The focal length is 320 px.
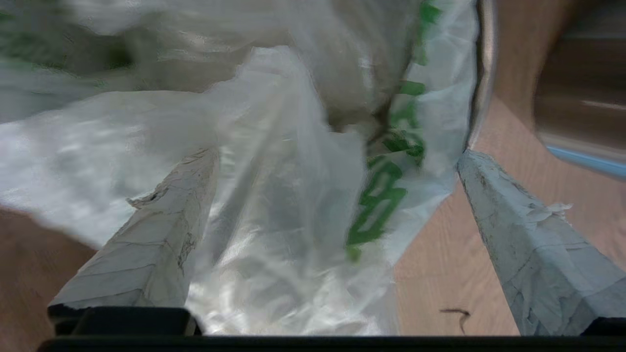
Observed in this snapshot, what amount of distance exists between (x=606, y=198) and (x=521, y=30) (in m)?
0.308

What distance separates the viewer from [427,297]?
1.804 feet

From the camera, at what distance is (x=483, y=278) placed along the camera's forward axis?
54.1cm

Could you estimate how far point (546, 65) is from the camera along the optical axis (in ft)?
1.344

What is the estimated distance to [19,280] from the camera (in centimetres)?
50.1

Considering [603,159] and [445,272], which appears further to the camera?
[445,272]

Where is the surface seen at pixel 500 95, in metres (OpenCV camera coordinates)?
(0.253, -0.114, 0.422)

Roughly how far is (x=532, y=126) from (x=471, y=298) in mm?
313

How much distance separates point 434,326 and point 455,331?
45 millimetres

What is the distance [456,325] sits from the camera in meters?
0.582

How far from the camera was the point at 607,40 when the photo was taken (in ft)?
1.140

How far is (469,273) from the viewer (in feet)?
1.749

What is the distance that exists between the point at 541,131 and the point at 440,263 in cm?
24.8

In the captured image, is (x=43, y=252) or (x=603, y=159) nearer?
(x=603, y=159)

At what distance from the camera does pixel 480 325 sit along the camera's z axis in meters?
0.587

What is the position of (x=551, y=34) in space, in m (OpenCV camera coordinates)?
(0.308, -0.186, 0.400)

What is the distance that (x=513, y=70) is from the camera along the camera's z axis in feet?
1.351

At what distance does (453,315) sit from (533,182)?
27.6 centimetres

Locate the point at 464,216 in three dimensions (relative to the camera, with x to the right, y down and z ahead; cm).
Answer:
(23.3, 5.8, 48.3)

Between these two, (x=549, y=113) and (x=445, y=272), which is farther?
(x=445, y=272)

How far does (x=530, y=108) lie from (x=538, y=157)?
0.248 ft
